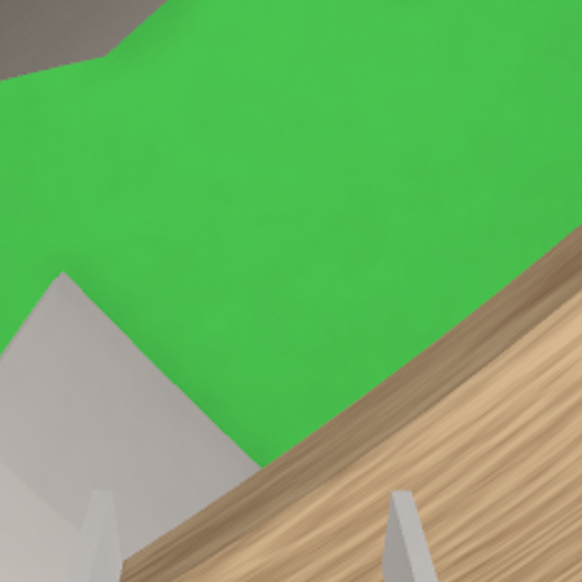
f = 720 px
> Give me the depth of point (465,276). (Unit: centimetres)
107.4 centimetres.
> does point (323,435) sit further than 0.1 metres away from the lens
Yes.
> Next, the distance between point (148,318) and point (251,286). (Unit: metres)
0.162 metres.
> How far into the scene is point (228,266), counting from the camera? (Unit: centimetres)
104.6 centimetres.
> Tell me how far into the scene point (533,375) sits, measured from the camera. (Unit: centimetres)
17.2 centimetres.
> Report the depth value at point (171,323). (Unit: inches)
42.2 inches.
